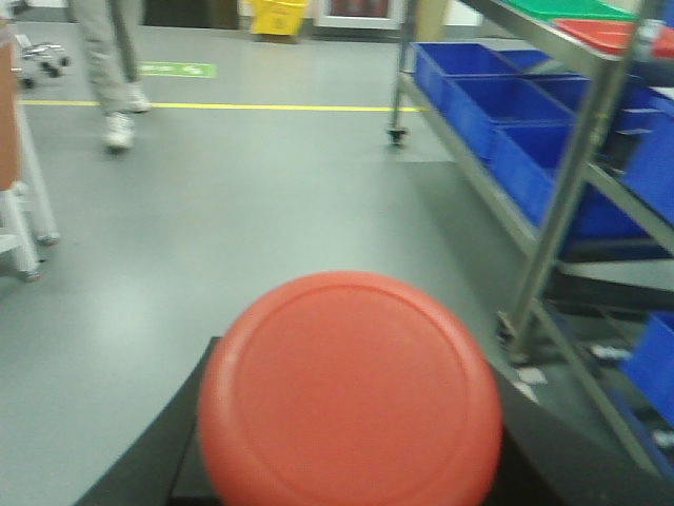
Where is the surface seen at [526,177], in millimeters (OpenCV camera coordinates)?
(539, -167, 1490)

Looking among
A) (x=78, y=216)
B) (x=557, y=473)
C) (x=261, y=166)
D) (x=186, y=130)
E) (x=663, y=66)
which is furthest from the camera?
(x=186, y=130)

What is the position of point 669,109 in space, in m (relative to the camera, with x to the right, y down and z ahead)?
(0.597, -0.228, 0.943)

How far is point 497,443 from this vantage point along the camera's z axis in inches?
2.89

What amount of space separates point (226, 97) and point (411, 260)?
5.727 ft

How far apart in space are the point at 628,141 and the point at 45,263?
172.8 cm

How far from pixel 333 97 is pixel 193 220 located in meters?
1.569

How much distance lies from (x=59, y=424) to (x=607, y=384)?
1.276 m

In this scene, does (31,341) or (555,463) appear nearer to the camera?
(555,463)

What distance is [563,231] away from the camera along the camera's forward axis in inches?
49.40

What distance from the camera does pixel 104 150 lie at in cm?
242.8

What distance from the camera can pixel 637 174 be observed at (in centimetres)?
101.9

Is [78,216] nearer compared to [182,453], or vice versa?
[182,453]

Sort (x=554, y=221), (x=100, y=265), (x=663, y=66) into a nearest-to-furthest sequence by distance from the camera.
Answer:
(x=663, y=66) → (x=554, y=221) → (x=100, y=265)

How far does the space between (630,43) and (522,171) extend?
50.6 cm

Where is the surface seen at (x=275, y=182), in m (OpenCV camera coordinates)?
(-0.270, -0.236, 2.306)

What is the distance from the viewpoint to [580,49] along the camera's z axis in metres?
1.157

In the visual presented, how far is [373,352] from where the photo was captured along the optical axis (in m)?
0.078

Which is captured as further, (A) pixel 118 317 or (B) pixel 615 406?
(A) pixel 118 317

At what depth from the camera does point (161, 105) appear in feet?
9.555

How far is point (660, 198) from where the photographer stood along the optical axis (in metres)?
0.961

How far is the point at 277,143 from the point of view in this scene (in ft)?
8.647
